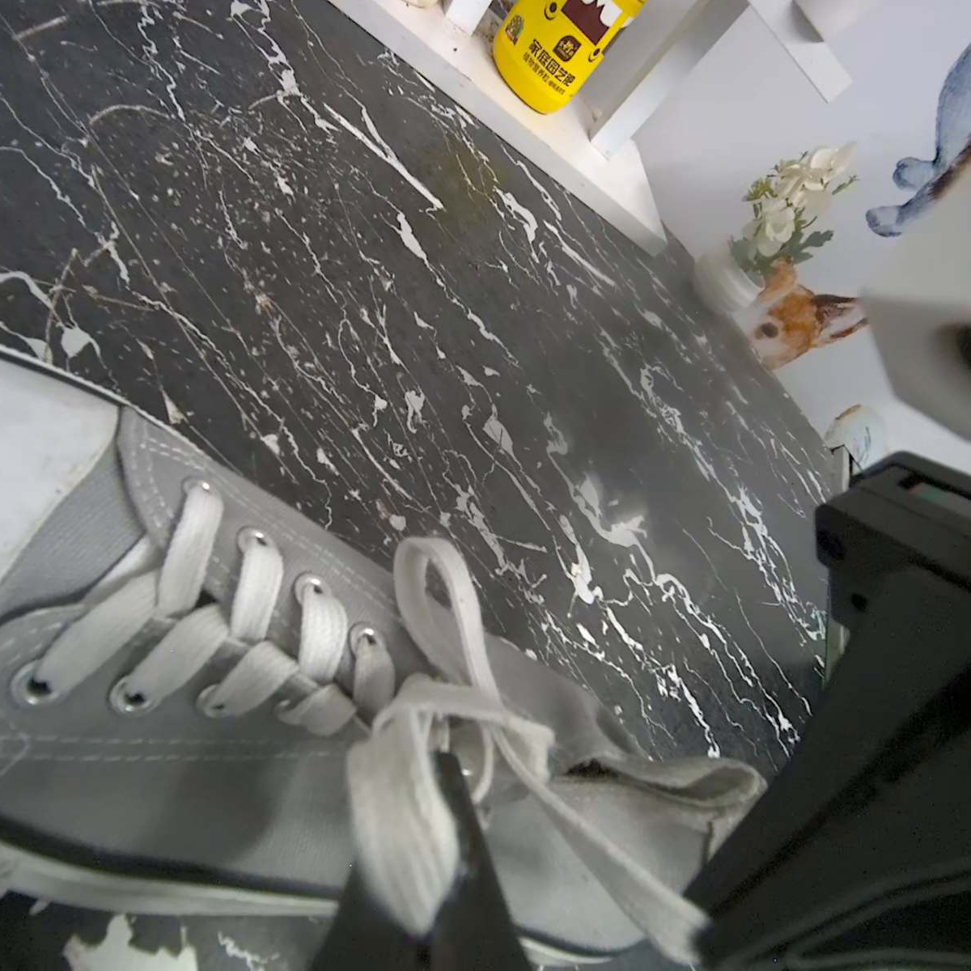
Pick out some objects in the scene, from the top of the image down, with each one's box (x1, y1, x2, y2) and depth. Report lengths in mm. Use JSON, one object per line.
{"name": "white shelf", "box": [330, 0, 667, 254], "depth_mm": 374}
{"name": "white flower pot", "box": [693, 244, 762, 315], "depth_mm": 488}

